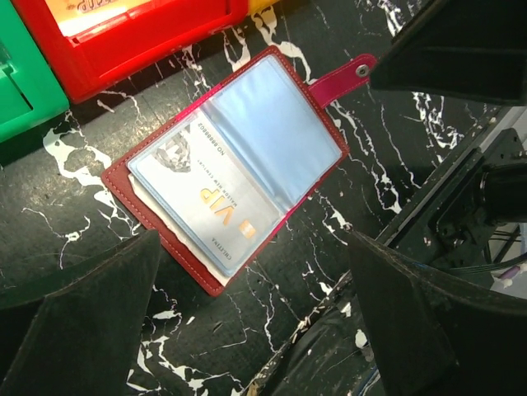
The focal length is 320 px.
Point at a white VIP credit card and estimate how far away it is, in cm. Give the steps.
Pixel: (189, 169)
Endpoints: (161, 136), (258, 244)
Size in the image = √((258 − 161)² + (244 − 136)²) = 145 px
Actual size ≈ 9.3 cm
Distance = focal length × actual size ÷ size in the image = 320 × 9.3 ÷ 145 = 20.5 cm
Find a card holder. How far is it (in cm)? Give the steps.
Pixel: (273, 135)
Endpoints: (211, 90), (308, 194)
Size in the image = √((308 − 211)² + (194 − 90)²) = 142 px
Actual size ≈ 10.0 cm
Distance = focal length × actual size ÷ size in the image = 320 × 10.0 ÷ 142 = 22.5 cm
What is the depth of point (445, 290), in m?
0.08
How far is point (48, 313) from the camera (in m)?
0.07
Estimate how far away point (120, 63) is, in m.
0.16
